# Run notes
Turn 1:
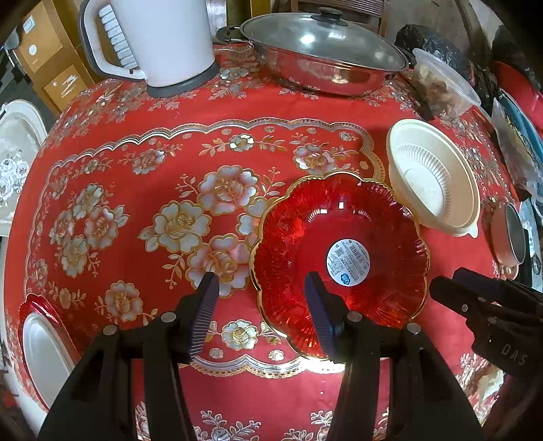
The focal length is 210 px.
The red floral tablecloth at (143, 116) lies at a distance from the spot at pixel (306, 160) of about 260mm.
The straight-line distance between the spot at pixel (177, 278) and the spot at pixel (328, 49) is 434mm.
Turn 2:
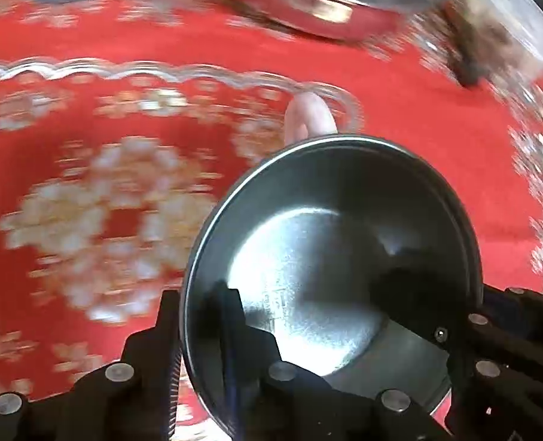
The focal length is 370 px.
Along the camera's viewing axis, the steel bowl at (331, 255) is 140mm out.
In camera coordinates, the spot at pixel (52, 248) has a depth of 210mm.
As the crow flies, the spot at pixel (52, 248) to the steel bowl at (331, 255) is 179mm.
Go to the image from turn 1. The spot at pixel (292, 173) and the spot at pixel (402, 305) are 170mm apart.
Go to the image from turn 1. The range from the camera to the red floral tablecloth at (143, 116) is 260mm.
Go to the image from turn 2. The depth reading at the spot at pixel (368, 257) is 140mm.
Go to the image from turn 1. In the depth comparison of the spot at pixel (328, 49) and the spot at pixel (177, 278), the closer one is the spot at pixel (177, 278).
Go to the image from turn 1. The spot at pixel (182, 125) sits 243mm from the camera.
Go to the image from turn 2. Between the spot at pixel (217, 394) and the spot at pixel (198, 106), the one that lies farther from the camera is the spot at pixel (198, 106).
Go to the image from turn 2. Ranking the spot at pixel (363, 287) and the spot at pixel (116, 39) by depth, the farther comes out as the spot at pixel (116, 39).
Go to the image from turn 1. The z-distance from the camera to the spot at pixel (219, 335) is 160mm.
